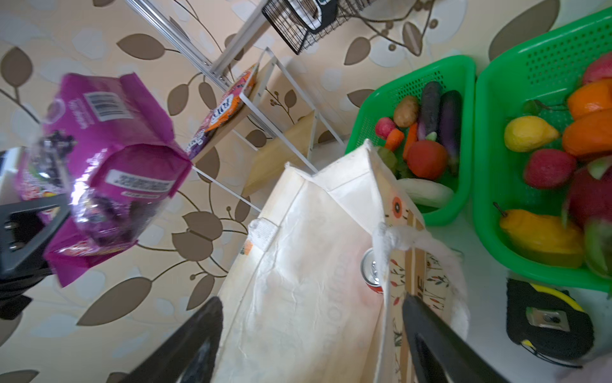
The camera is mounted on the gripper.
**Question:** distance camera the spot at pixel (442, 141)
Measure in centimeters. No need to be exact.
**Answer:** 44 centimeters

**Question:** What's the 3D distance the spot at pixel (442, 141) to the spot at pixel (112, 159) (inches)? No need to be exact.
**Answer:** 20 inches

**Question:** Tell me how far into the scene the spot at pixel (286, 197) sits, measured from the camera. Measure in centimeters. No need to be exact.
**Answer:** 29 centimeters

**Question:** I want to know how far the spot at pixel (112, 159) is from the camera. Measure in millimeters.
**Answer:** 176 millimeters

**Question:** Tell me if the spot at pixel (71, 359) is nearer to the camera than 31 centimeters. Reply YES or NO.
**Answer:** NO

